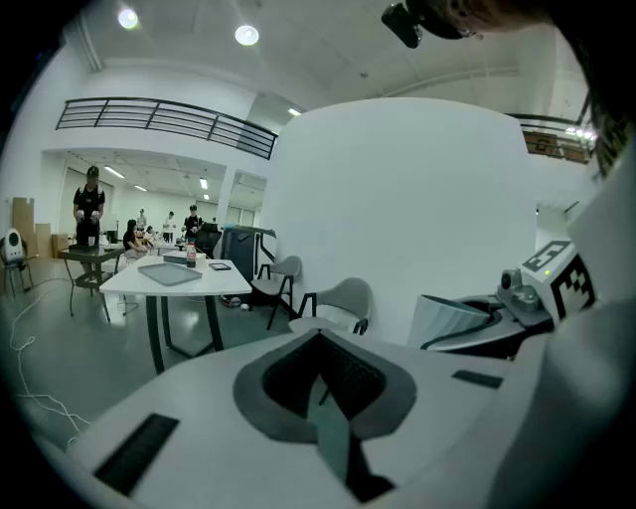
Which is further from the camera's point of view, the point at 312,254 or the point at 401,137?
the point at 312,254

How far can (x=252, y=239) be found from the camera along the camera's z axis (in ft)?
6.003

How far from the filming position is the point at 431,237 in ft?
2.694

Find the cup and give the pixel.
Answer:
[453, 319]

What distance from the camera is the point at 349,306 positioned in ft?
3.763

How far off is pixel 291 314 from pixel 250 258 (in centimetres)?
89.1

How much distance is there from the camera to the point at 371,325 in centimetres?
109.1

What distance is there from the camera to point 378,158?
1136mm

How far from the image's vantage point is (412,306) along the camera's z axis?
875 mm

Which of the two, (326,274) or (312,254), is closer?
(326,274)

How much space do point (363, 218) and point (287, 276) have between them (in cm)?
93.2

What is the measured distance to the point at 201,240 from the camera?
7.371 ft

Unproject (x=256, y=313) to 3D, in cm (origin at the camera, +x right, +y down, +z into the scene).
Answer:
(-79.7, 74.7, 179.0)

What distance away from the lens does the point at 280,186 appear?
8.385ft

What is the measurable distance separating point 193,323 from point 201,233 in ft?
5.553

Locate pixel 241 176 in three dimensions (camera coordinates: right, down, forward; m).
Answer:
(-2.023, -2.108, 3.443)

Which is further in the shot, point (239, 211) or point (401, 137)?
point (239, 211)

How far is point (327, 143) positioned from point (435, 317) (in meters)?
2.167
